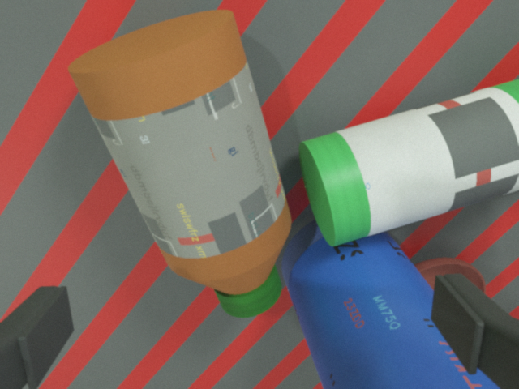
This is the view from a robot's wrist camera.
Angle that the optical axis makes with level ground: 58°
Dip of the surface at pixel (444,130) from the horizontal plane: 58°
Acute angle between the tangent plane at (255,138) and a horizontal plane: 52°
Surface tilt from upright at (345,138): 5°
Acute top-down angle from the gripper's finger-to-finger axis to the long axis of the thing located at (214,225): 76°
